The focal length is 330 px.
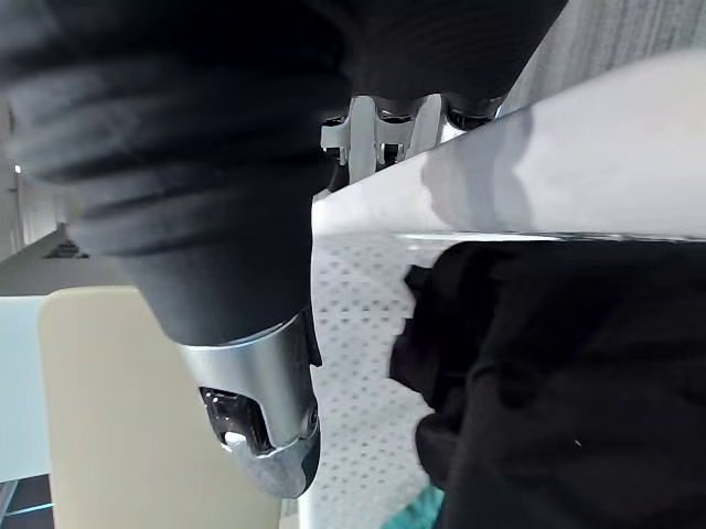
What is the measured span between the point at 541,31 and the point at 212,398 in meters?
0.102

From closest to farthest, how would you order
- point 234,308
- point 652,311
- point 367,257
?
1. point 234,308
2. point 652,311
3. point 367,257

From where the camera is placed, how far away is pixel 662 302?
0.278 feet

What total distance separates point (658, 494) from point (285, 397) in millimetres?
82

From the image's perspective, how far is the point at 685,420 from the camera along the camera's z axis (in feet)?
0.233

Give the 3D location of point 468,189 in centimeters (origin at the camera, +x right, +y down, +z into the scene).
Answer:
(3.3, -2.3, 8.9)

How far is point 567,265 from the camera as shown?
99 millimetres

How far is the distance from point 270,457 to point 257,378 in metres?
0.023

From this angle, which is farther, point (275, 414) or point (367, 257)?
point (367, 257)

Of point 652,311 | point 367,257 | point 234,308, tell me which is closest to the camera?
point 234,308

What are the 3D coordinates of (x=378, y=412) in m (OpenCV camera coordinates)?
(0.025, 0.099, 0.243)

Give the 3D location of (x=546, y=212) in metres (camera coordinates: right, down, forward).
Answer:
(0.047, -0.015, 0.078)

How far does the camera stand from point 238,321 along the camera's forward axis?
6.4 cm

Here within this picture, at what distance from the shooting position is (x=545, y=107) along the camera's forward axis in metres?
0.065

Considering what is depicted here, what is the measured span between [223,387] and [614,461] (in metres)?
0.088

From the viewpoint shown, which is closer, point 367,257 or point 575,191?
point 575,191

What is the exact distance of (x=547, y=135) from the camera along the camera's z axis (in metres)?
0.065

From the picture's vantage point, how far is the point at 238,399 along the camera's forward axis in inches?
2.80

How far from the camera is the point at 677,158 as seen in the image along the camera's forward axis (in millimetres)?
51

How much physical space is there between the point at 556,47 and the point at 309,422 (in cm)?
79.6

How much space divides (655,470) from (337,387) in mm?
181

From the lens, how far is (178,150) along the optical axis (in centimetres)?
4.5

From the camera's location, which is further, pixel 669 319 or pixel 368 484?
pixel 368 484
